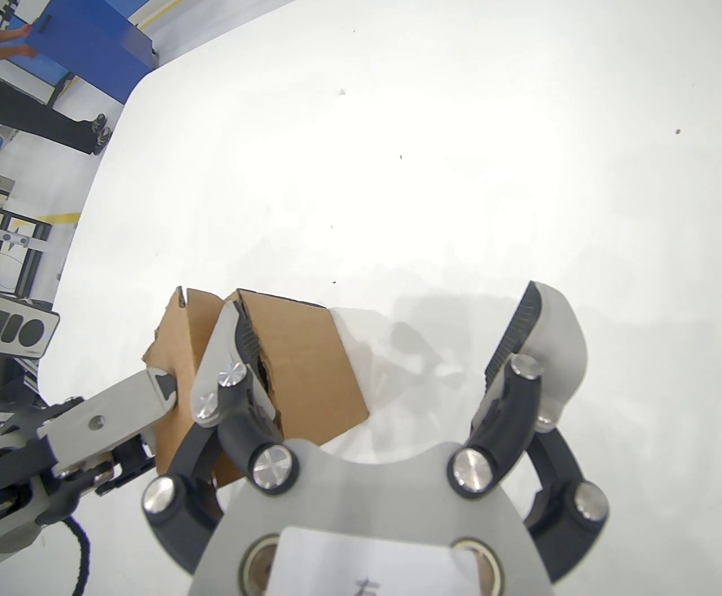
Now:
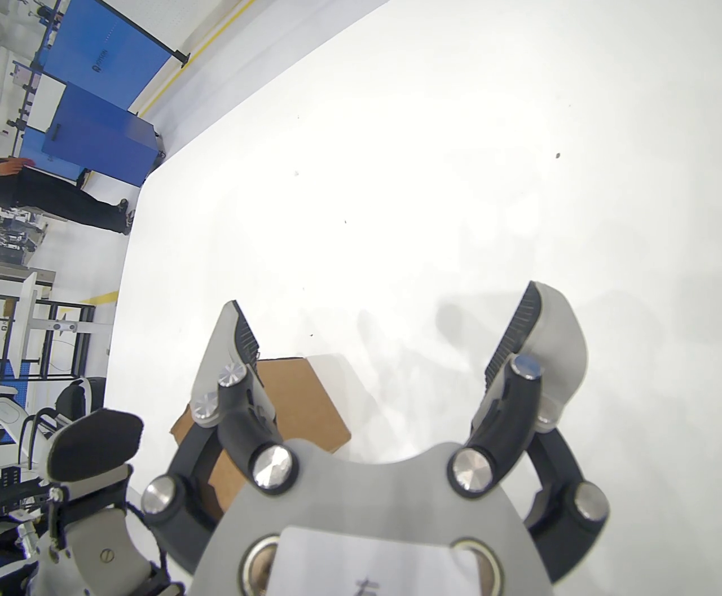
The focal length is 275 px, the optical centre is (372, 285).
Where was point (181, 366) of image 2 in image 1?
[151, 296]
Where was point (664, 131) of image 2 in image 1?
out of view
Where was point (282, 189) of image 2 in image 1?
[318, 111]
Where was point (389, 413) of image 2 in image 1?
[425, 388]
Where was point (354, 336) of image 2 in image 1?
[391, 293]
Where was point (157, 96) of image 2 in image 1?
[163, 10]
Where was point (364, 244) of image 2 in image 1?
[421, 188]
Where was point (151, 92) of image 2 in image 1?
[158, 5]
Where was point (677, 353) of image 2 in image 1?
out of view
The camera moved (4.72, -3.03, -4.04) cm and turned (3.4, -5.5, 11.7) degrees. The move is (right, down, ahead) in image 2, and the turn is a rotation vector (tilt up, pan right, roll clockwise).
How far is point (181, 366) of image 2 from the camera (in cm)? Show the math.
In image 1: (151, 296)
Lens distortion: too large to triangulate
Depth ~ 35.0 cm
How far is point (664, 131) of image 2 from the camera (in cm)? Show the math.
In image 1: out of view, so can't triangulate
Depth ~ 14.8 cm
